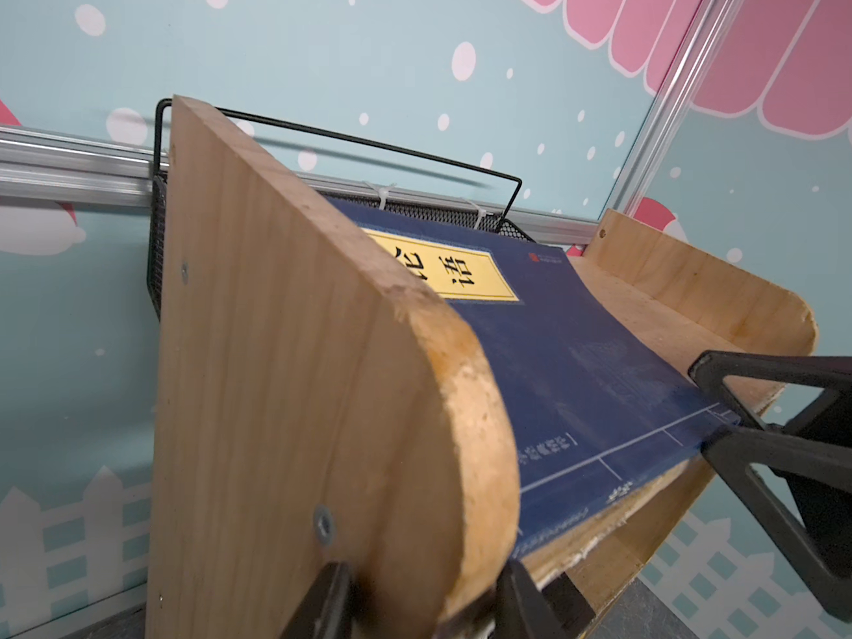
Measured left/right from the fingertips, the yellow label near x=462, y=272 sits 2 centimetres to the right.
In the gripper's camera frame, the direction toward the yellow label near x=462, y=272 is up.
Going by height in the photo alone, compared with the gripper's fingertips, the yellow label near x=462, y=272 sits higher.
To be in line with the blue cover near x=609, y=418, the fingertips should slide 7 centimetres to the right.
